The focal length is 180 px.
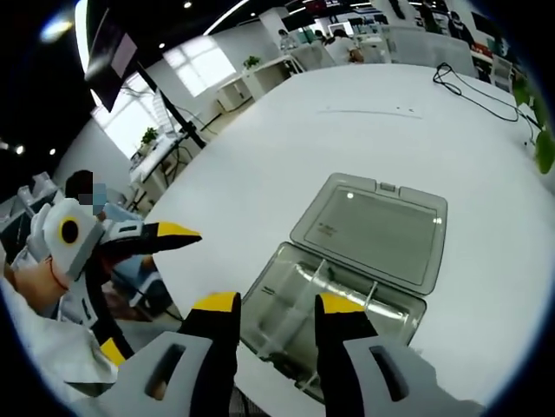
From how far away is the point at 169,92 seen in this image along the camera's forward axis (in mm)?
3268

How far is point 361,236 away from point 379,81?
610 mm

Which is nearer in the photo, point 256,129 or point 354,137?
point 354,137

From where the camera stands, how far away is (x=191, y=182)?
0.536 metres

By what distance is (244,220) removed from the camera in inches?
12.33

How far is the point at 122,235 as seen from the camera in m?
0.140

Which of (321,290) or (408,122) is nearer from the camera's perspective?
(321,290)

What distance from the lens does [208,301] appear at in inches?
3.52

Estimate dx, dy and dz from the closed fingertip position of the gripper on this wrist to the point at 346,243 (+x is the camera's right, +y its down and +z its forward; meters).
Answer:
(0.068, -0.029, 0.057)

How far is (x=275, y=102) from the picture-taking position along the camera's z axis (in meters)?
0.669

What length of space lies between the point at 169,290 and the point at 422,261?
0.404 meters

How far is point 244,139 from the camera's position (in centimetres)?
53.7

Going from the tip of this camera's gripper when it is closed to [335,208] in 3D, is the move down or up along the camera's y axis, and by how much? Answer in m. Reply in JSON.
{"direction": "up", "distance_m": 0.066}

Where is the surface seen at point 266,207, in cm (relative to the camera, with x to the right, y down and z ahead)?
(-1.9, -0.9, 30.8)

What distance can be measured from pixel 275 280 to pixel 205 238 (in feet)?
0.637

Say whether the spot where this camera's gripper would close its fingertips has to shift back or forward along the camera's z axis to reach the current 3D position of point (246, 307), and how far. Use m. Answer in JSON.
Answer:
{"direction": "forward", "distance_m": 0.050}

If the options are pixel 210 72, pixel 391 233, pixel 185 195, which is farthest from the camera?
pixel 210 72

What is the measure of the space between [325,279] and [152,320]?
3.458ft

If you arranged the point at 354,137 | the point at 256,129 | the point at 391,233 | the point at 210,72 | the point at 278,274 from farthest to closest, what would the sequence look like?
1. the point at 210,72
2. the point at 256,129
3. the point at 354,137
4. the point at 278,274
5. the point at 391,233

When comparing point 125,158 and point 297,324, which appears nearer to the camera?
point 297,324

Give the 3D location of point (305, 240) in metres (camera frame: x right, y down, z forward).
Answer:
(0.031, 0.031, 0.203)

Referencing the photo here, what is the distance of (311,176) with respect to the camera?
11.96 inches

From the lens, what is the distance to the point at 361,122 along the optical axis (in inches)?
13.33

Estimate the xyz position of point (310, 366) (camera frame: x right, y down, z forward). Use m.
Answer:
(0.034, 0.158, 0.138)

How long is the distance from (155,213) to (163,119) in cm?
45.4

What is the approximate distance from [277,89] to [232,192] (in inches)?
29.93

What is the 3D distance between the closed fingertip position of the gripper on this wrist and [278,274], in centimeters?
7.4
